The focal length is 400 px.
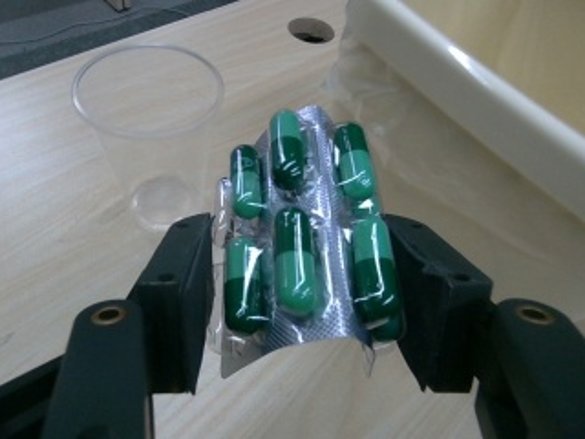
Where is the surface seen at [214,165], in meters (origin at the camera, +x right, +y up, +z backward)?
(-0.057, 0.039, -0.286)

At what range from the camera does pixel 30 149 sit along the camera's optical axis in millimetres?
266

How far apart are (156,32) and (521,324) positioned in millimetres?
398

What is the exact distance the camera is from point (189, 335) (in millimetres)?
74

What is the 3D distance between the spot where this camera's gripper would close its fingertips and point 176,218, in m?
0.156

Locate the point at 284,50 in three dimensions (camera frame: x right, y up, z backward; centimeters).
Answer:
(-0.9, 16.5, -38.6)

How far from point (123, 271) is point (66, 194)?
0.071 metres

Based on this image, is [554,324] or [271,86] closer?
[554,324]

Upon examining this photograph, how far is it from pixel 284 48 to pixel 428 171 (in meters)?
0.282

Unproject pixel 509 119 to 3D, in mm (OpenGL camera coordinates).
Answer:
(66, 30, -125)

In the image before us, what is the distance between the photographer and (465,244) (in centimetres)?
16.7

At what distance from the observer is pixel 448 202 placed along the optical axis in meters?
0.156

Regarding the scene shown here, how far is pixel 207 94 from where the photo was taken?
216mm

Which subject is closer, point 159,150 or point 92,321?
point 92,321

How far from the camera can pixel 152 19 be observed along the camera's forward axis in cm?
150.6

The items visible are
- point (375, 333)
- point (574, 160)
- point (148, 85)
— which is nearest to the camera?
point (375, 333)

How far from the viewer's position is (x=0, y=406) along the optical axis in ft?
0.188

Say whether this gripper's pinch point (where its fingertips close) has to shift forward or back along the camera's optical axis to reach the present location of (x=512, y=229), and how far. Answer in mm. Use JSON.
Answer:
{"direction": "forward", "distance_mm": 32}

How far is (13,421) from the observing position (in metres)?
0.058

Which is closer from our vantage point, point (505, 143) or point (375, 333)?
point (375, 333)

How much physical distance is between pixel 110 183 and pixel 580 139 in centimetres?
25.1

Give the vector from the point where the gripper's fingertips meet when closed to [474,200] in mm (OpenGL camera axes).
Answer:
(64, 15, -35)

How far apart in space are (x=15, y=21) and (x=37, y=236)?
159.8cm

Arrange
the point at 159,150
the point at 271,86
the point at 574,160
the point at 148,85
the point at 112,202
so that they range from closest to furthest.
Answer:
the point at 574,160
the point at 159,150
the point at 148,85
the point at 112,202
the point at 271,86

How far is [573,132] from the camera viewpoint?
0.391ft

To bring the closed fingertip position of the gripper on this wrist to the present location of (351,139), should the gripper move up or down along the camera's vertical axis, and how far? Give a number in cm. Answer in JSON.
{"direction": "up", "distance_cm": 2.9}

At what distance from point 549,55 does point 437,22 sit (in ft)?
0.243
